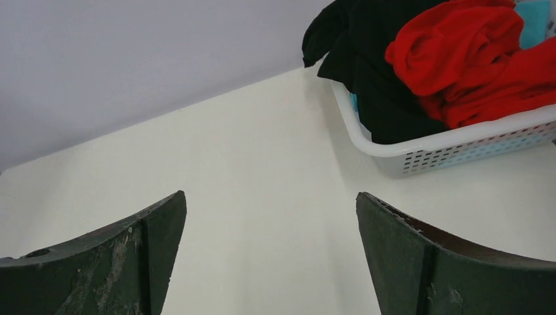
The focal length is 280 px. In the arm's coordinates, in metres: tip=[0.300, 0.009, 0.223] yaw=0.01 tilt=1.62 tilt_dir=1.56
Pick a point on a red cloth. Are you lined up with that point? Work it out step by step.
Red cloth: pixel (479, 80)
Spot straight below the gripper: (341, 309)
Error right in the image ≈ 0.175 m
Error up in the image ≈ 0.145 m
Image right, in the arm's axes = (cos(yaw), sin(yaw)) = (cos(0.01), sin(0.01)) = (1.000, 0.010)
Image up, in the arm's axes = (-sin(yaw), cos(yaw)) = (-0.010, 1.000)
Move = error right × image right + error up × image up = 0.175 × (1.000, 0.010) + 0.145 × (-0.010, 1.000) = (0.174, 0.147) m
Goal = tip + move = (0.300, 0.009) + (0.174, 0.147) = (0.474, 0.156) m
Length of the move = √(0.174² + 0.147²) = 0.228 m
Lined up (within 0.02 m)? 0.228 ≥ 0.02, so no
